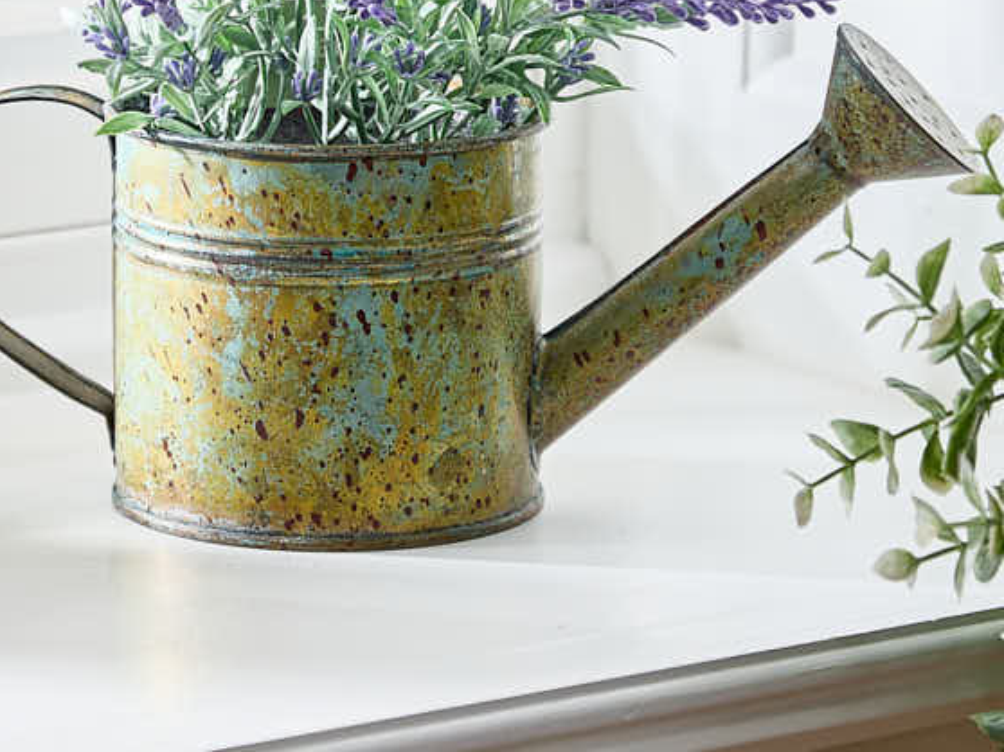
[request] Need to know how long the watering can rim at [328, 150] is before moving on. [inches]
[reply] 4.4 inches
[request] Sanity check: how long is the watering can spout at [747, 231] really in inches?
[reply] 5.3 inches
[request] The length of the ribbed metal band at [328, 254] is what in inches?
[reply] 4.3 inches
